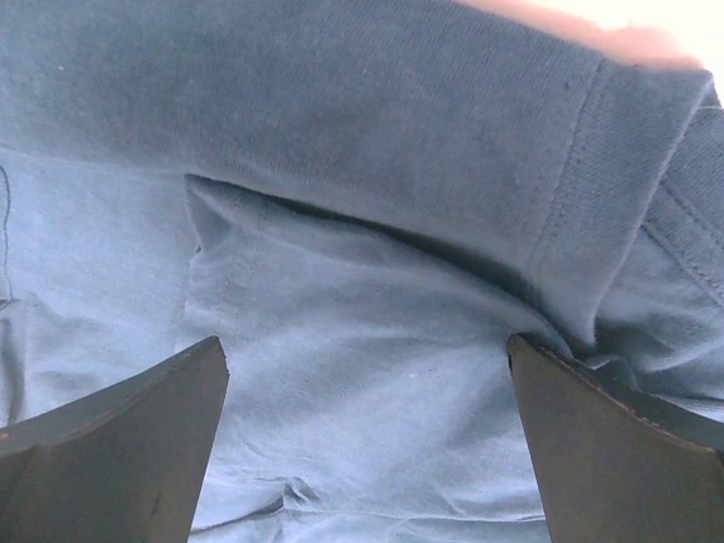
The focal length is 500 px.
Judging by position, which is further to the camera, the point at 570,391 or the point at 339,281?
the point at 339,281

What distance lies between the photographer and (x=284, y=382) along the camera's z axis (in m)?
0.18

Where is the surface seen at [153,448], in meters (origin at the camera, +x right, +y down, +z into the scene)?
(-0.042, 0.036, 0.098)

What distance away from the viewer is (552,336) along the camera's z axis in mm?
137

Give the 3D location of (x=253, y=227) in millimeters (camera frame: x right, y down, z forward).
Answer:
(-31, -13, 141)

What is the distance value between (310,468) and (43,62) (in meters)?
0.18

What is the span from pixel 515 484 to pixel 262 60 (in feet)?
0.54

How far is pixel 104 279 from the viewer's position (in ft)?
0.58

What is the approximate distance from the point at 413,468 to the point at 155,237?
134 mm

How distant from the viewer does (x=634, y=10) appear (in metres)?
0.10

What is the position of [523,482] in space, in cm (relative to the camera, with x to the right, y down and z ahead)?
(6.0, 7.8, 17.5)

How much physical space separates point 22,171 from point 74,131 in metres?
0.04

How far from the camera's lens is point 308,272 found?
0.488 feet

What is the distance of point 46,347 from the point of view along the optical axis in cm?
21.1

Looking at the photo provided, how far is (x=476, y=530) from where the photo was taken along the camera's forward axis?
21.9cm

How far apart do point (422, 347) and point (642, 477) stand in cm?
8.2

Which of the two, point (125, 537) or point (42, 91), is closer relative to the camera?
point (125, 537)

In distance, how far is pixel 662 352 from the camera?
0.13 m

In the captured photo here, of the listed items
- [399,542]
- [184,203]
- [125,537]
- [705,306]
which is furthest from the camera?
[399,542]

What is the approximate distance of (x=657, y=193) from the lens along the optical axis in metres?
0.11

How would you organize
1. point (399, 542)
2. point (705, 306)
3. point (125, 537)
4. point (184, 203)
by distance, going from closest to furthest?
point (125, 537), point (705, 306), point (184, 203), point (399, 542)

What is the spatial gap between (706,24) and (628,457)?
0.09 m

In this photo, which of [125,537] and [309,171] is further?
[309,171]
